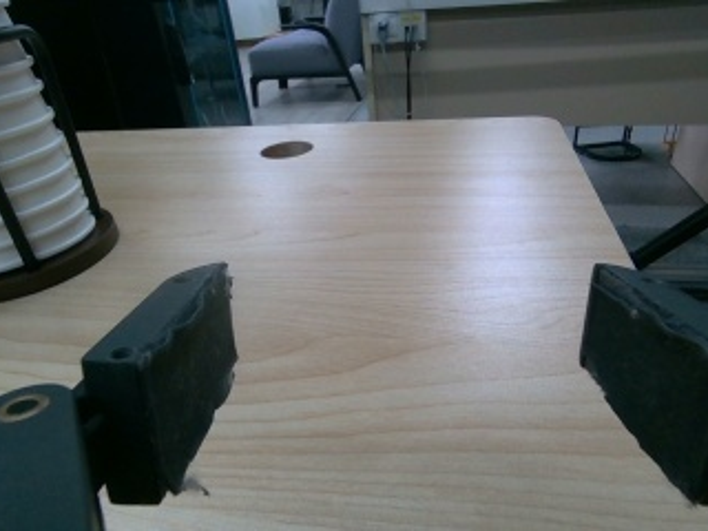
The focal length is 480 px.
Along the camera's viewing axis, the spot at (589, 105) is 1.43 m out.
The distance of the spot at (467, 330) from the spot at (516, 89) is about 1.44 m.
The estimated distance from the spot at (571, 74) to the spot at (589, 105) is 0.11 m.
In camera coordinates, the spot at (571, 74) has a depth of 1.40 m.
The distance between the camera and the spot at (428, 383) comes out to 0.19 m.
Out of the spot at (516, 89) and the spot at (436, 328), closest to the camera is the spot at (436, 328).
